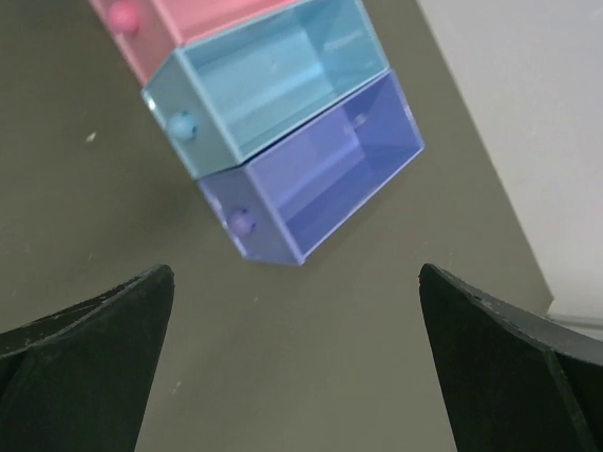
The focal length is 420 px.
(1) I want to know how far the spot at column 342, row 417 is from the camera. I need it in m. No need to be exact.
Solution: 0.38 meters
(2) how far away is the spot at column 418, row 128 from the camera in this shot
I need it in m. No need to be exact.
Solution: 0.47 meters
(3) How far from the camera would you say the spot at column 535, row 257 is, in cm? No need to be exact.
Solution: 60 centimeters
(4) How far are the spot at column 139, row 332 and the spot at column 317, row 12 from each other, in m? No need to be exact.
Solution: 0.31 meters
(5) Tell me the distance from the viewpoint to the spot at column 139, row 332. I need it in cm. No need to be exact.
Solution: 12 centimeters
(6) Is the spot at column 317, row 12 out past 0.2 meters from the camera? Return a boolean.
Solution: true
